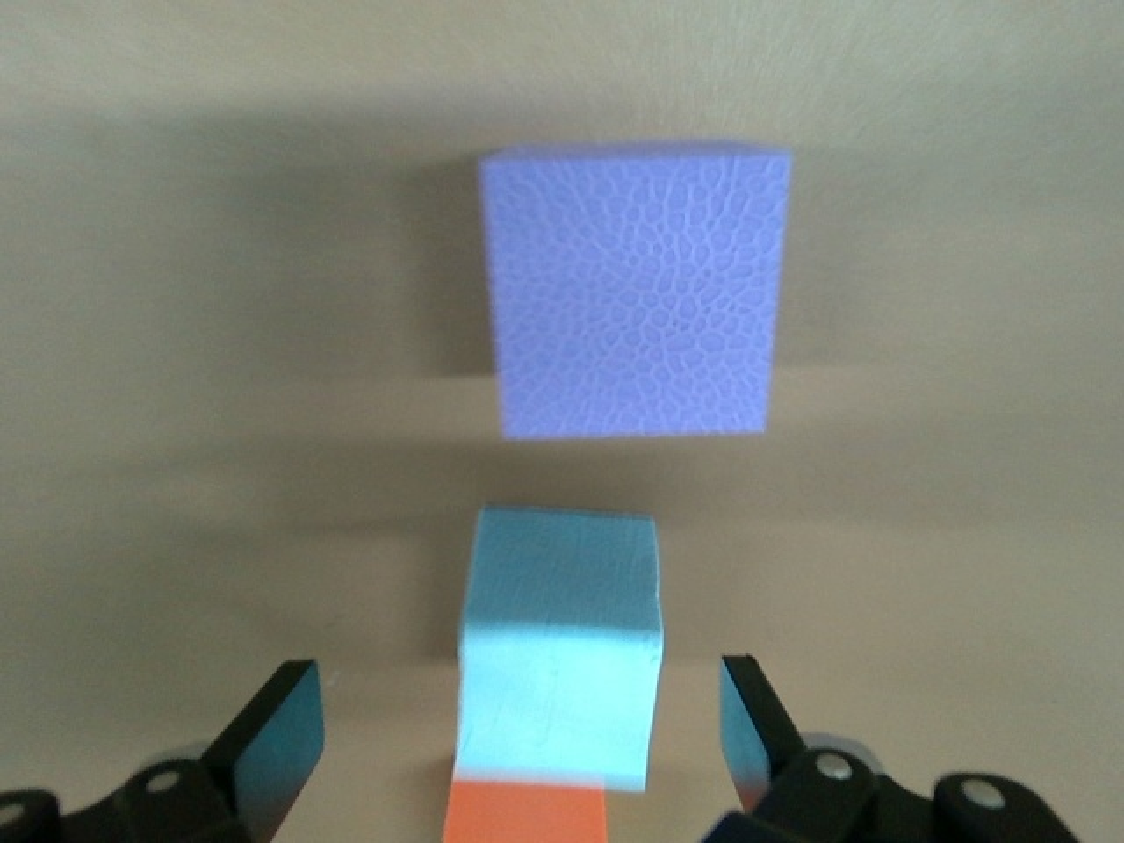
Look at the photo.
If the purple block at pixel (634, 253) were moved to exactly where the orange block at pixel (489, 812) is, would it look smaller in the photo? yes
If the image is covered over from the top downward, is the purple block at pixel (634, 253) hidden before the orange block at pixel (489, 812)? yes
